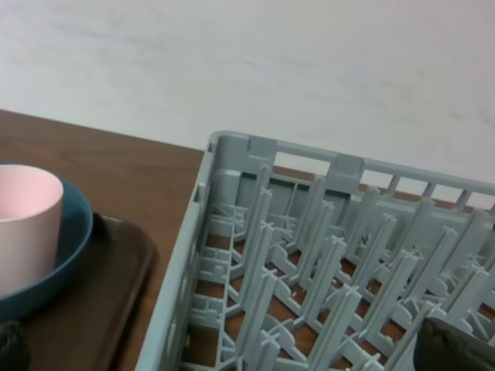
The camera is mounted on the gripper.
- If the camera were rotated 180 degrees about its viewing axis, would the pink cup appear to the left of the gripper?
- No.
- Judging by the camera image, is 'the gripper is not to the left of the pink cup' false or true?
- True.
- If this image were split down the middle into two tiles, which tile would hold the part of the dark-blue plate near column 75, row 229, right or left?
- Left.
- Suppose the robot wants the dark-blue plate near column 75, row 229 to leave its view as fast as possible. Should it rotate the camera left or right?
- Right.
